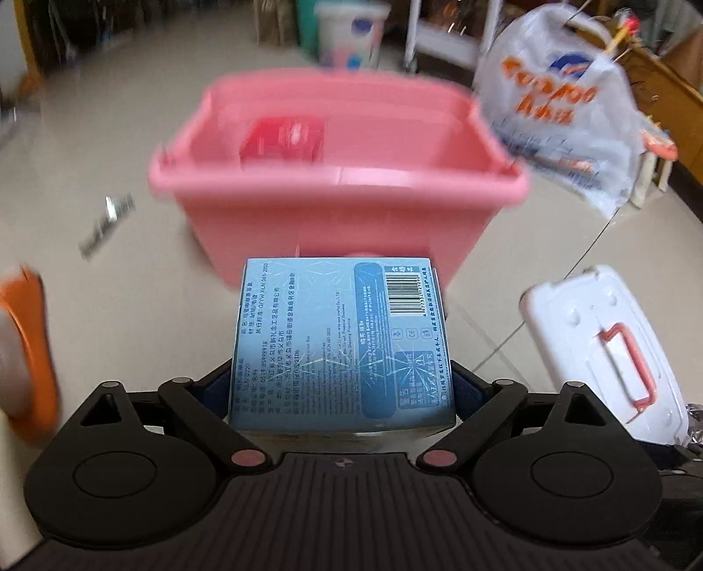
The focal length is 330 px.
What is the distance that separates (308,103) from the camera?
1.010ft

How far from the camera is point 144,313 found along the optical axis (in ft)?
0.970

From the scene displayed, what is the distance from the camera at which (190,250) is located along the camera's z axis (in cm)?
34.4

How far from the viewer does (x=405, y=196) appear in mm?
212

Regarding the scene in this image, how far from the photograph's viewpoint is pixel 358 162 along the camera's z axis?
1.192 feet

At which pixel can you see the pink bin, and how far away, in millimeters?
(338, 219), 233 millimeters

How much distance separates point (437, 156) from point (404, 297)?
27.4cm

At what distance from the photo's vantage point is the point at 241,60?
771 mm

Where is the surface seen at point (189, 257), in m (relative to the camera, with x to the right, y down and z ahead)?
(-0.174, -0.032, 0.339)

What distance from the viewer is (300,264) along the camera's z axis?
140 mm

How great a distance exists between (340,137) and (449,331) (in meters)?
0.235

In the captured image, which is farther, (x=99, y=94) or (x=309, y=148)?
(x=99, y=94)

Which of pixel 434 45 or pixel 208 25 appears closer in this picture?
pixel 434 45

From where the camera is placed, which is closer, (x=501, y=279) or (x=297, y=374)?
(x=297, y=374)

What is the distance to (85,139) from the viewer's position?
53.0cm

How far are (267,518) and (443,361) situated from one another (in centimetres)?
9.4

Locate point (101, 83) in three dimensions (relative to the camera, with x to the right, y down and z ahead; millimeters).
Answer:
(-920, -770, 800)

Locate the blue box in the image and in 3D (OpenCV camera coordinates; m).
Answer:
[340, 343], at (-0.001, 0.022, 0.124)

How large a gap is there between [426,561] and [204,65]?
3.644 ft
